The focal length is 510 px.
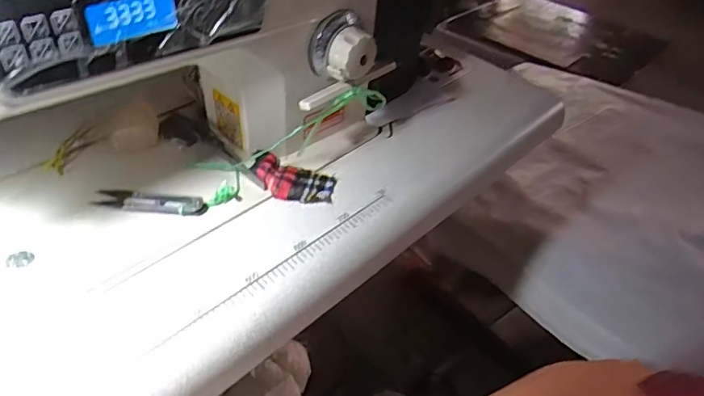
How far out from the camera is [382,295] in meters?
1.11

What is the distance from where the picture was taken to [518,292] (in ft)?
2.06

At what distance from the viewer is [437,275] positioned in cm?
108.9

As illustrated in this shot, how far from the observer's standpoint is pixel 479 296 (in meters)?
1.05

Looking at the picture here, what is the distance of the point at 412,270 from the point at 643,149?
54.5 cm

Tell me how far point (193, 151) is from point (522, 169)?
0.47 m

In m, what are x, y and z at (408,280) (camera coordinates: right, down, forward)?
(0.123, 0.179, 1.109)

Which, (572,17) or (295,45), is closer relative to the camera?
(295,45)

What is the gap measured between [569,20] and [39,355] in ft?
5.48

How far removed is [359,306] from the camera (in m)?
1.10

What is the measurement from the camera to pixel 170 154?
491 mm

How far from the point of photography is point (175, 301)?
38.4 cm

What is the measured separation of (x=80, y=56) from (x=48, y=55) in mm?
18

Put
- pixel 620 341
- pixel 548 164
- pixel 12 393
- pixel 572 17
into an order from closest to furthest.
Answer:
pixel 12 393
pixel 620 341
pixel 548 164
pixel 572 17

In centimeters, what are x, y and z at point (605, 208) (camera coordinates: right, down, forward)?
(32.9, 1.3, 65.9)

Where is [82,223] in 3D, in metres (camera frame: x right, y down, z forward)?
(-0.226, 0.021, 0.425)

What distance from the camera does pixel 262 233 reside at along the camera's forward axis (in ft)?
1.40

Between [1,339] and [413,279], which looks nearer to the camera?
[1,339]

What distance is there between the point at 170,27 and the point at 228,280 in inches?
7.44

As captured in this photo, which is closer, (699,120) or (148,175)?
(148,175)

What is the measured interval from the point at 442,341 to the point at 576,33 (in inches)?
42.84

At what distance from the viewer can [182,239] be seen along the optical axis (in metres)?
0.42

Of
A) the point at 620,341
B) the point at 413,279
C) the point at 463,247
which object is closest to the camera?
the point at 620,341
